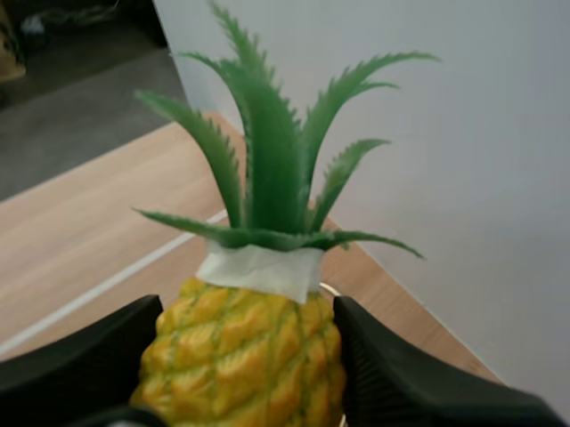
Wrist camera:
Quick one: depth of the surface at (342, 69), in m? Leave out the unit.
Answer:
0.308
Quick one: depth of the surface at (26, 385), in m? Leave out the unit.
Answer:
0.062
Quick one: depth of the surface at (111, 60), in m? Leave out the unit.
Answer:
1.861
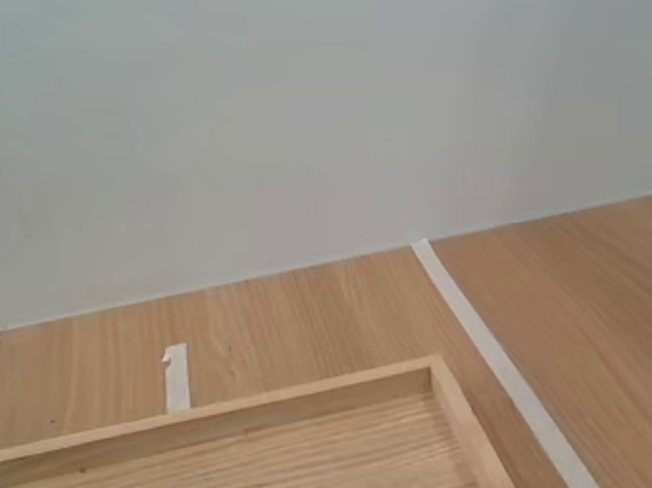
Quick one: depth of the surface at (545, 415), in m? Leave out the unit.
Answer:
0.340
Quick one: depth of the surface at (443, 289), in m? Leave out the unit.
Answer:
0.450
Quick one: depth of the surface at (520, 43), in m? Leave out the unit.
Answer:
0.458
